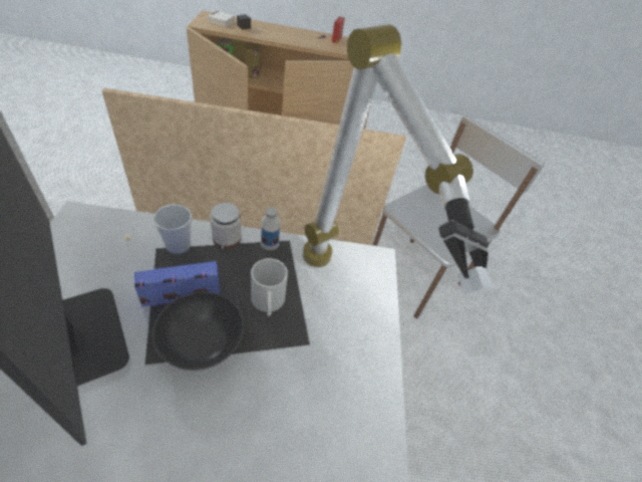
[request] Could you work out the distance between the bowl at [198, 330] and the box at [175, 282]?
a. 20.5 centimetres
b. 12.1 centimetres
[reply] b. 12.1 centimetres
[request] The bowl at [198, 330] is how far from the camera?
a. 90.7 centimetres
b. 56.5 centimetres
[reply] a. 90.7 centimetres
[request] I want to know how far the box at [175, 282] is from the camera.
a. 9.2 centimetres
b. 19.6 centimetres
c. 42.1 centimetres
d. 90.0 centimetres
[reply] d. 90.0 centimetres
